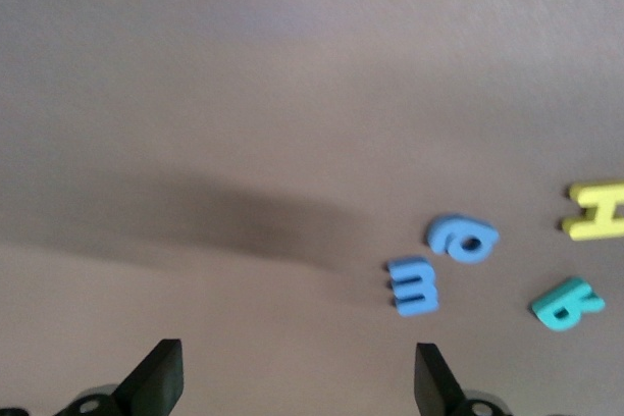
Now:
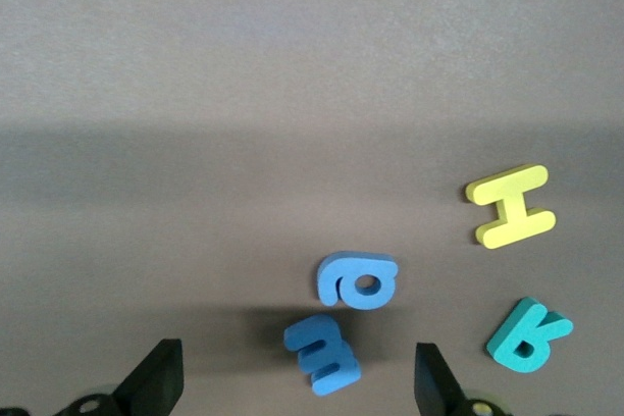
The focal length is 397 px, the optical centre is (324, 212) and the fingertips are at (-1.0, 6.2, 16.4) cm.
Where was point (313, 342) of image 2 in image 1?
[412, 276]
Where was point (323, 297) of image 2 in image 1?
[433, 244]
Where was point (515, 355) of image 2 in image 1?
[552, 315]
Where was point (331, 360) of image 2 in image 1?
[420, 292]
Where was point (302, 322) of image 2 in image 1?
[408, 262]
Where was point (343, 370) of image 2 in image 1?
[426, 301]
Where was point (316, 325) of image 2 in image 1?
[418, 266]
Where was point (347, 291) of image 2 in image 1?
[453, 244]
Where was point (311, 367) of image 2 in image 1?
[402, 294]
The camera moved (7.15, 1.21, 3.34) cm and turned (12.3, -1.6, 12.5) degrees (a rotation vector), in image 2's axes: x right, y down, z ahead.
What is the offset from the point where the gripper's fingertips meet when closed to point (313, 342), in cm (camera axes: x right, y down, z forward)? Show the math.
Same point in image 1: (412, 276)
Lens distortion: small
With the camera's turn undone = (412, 276) rotated by (-12.3, 1.6, -12.5) degrees = (451, 344)
Parallax in x = 451 - 313 = 138 px
Pixels from centre = 451 - 324 = 127 px
Depth = (focal length × move right - pixels from centre × move ahead) / parallax = (397 × 7.15 - 127 × 3.34) / 138 = (2838.55 - 424.18) / 138 = 2414.37 / 138 = 17.5 cm
Right of the camera = (x - centre x) × depth / focal length = (313 - 324) × 17.5 / 397 = -0.5 cm
Down from the camera = (y - centre y) × depth / focal length = (342 - 212) × 17.5 / 397 = 5.7 cm
Offset = (right, down, depth) - fingertips = (-0.5, 5.7, 17.5) - (-1.0, 6.2, 16.4) = (0.5, -0.5, 1.1) cm
Would closing now pinch that exact spot? maybe
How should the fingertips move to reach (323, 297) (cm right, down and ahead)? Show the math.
Same point in image 1: (433, 244)
Lens distortion: small
With the camera's turn undone = (433, 244) rotated by (-12.3, 1.6, -12.5) degrees = (463, 305)
Parallax in x = 463 - 323 = 140 px
Pixels from centre = 463 - 324 = 139 px
Depth = (focal length × move right - pixels from centre × move ahead) / parallax = (397 × 7.15 - 139 × 3.34) / 140 = (2838.55 - 464.26) / 140 = 2374.29 / 140 = 17.0 cm
Right of the camera = (x - centre x) × depth / focal length = (323 - 324) × 17.0 / 397 = 0.0 cm
Down from the camera = (y - centre y) × depth / focal length = (297 - 212) × 17.0 / 397 = 3.6 cm
Offset = (right, down, depth) - fingertips = (0.0, 3.6, 17.0) - (-1.0, 6.2, 16.4) = (1.0, -2.6, 0.6) cm
Would closing now pinch that exact spot? no
